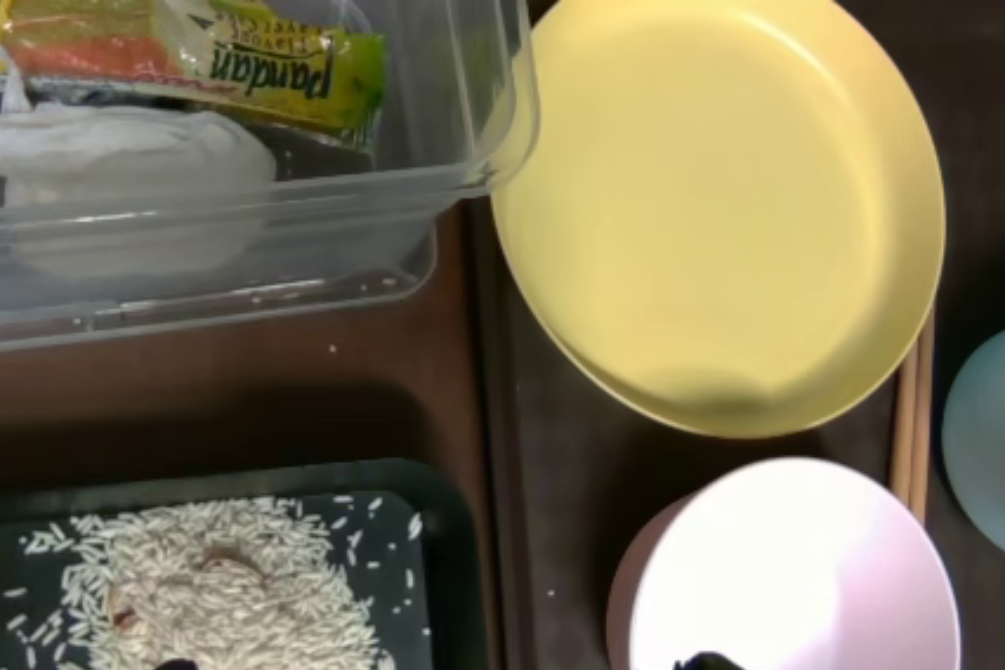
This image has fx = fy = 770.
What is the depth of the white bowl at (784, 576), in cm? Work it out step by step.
Actual size ≈ 12.1 cm
Opposite edges: (606, 629), (955, 614)
Size in pixels = √((955 − 606)² + (629 − 614)²) = 349 px
Distance = focal length × actual size / size in pixels = 770 × 12.1 / 349 = 26.7 cm
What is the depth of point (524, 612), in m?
0.274
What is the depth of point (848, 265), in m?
0.307
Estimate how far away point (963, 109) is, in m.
0.332
